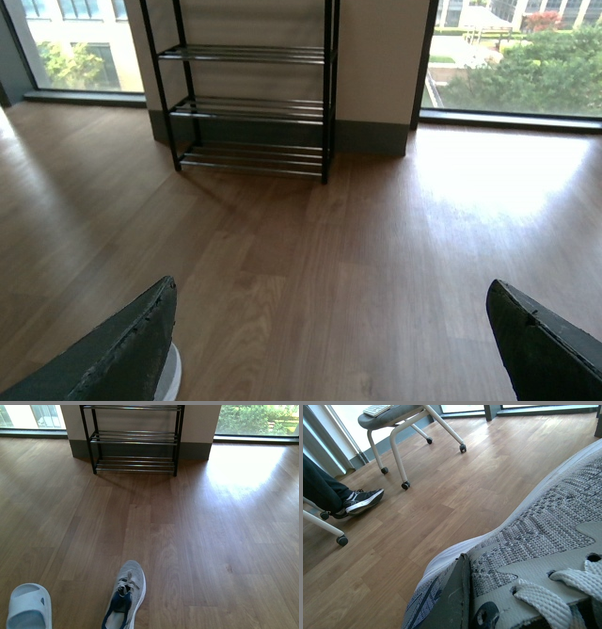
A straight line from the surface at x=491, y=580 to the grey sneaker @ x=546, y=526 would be 3.6 centimeters long.
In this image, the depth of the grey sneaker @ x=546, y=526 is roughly 8.5 centimeters.
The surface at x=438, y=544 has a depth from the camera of 79.7 centimeters.
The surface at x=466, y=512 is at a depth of 87.9 centimeters.
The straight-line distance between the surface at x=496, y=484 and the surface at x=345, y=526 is 92.4 centimeters.
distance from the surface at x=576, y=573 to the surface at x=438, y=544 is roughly 74.8 centimeters
